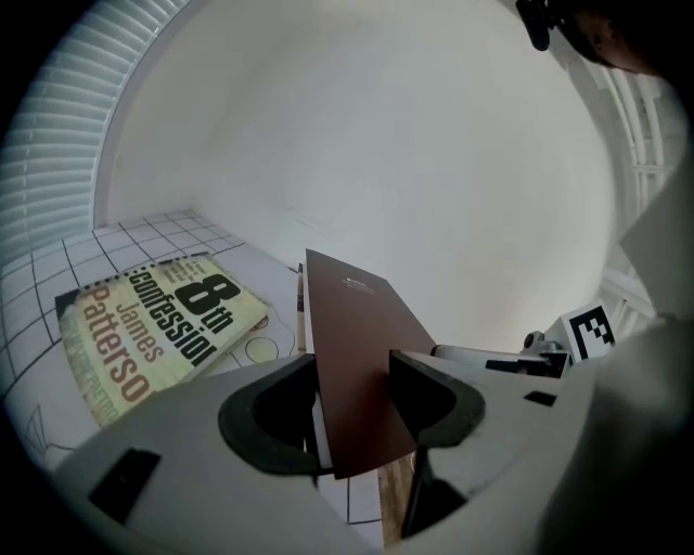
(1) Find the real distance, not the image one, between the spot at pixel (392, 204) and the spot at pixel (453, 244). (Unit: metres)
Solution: 0.222
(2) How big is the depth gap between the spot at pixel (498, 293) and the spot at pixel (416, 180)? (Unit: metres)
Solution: 0.119
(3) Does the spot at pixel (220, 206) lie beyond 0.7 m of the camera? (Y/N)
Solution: N
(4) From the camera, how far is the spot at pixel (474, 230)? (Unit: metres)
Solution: 0.415
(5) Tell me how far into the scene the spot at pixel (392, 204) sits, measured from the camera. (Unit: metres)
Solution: 0.396
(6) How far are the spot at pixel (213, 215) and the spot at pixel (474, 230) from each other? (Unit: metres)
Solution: 0.784
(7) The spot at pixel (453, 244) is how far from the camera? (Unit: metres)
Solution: 0.432
